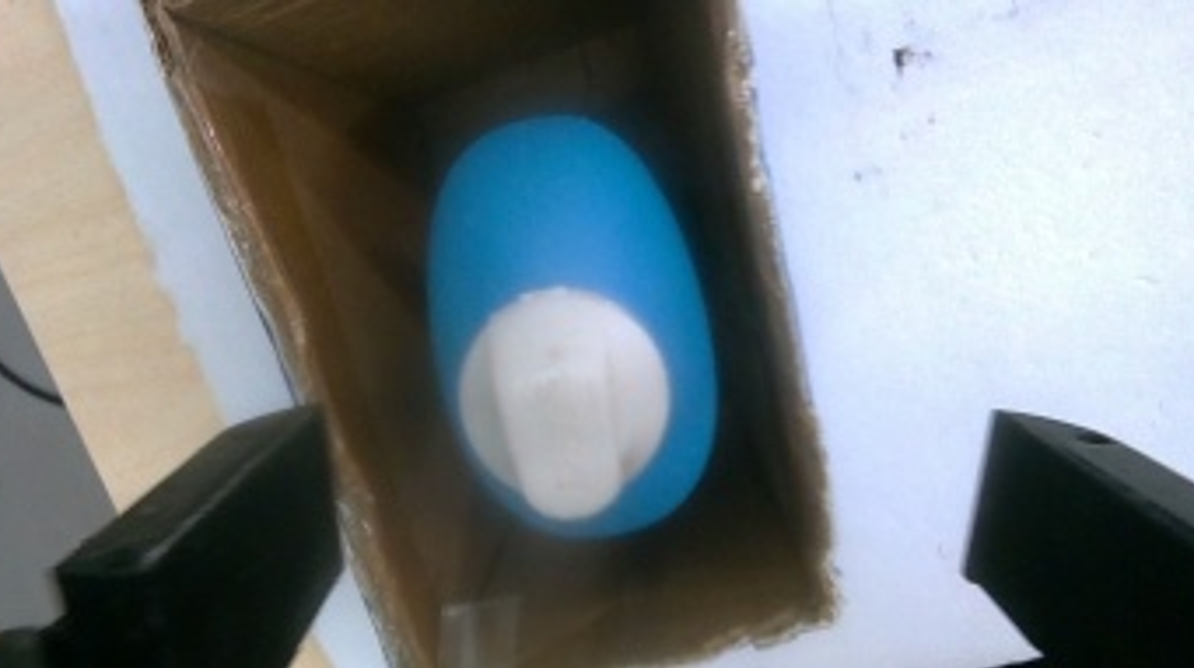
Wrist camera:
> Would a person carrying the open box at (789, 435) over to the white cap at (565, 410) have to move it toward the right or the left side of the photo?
Left
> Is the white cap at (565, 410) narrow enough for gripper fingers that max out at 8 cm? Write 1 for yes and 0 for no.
1
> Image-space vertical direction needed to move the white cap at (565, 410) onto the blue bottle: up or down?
Up
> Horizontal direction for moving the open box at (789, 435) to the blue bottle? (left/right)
Left
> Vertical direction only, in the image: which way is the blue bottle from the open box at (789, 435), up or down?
Up
